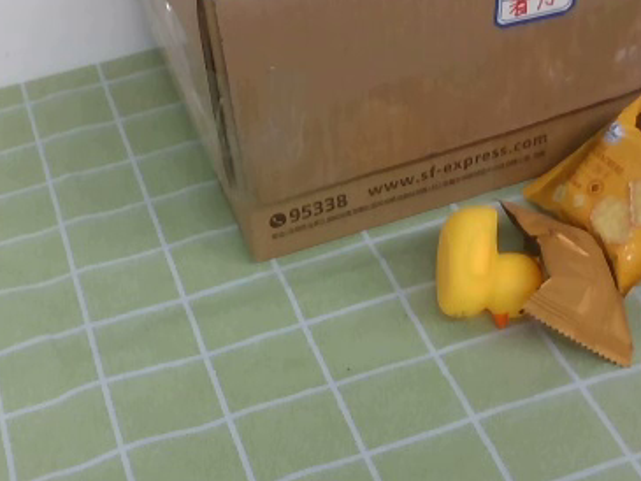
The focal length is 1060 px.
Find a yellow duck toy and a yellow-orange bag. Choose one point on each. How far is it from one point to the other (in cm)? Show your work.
Yellow duck toy: at (480, 278), depth ≈ 47.3 cm
Yellow-orange bag: at (629, 190), depth ≈ 47.8 cm
Gap across the image ≈ 7.8 cm
Depth gap = 47.8 - 47.3 = 0.5 cm
Total distance = sqrt(gap across the image^2 + depth gap^2) = sqrt(7.8^2 + 0.5^2) = 7.8 cm
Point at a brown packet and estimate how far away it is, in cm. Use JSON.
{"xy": [578, 301], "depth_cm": 45.6}
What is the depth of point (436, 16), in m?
0.452
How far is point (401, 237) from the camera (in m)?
0.531
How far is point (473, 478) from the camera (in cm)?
42.9
